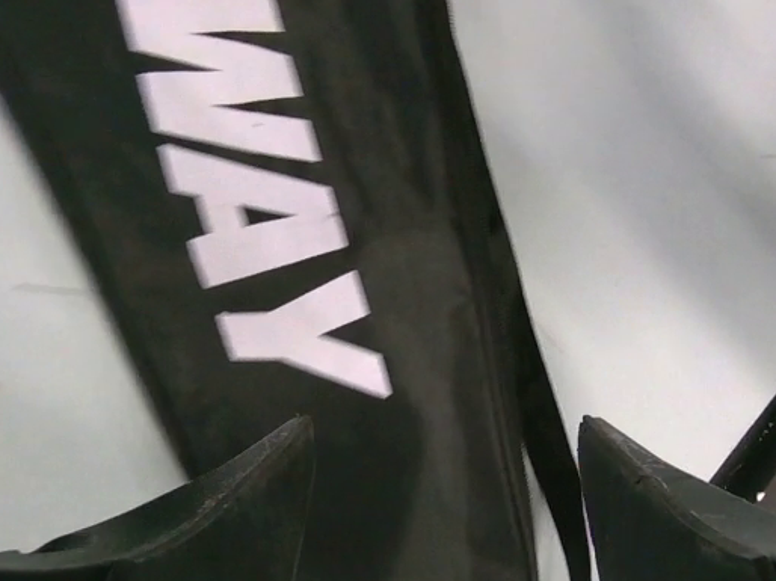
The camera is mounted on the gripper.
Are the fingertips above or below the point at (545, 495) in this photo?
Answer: Above
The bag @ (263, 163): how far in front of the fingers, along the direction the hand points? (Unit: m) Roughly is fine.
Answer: 0.10m
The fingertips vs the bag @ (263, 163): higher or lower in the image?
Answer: Lower
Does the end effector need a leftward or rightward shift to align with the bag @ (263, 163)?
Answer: Left
